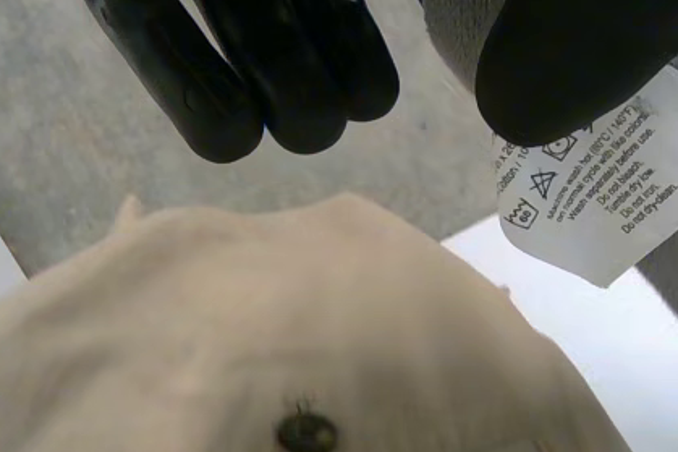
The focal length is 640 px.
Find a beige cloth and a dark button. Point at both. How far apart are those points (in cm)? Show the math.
Beige cloth: pixel (259, 399), depth ~ 17.9 cm
Dark button: pixel (306, 431), depth ~ 16.7 cm
Gap in the image plane ~ 1.5 cm
Depth gap = 17.9 - 16.7 = 1.2 cm
Straight-line distance = sqrt(gap in the image plane**2 + depth gap**2) = sqrt(1.5**2 + 1.2**2) = 1.9 cm
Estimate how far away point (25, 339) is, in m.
0.176
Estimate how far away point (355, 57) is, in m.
0.136
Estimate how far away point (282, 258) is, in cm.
29.1
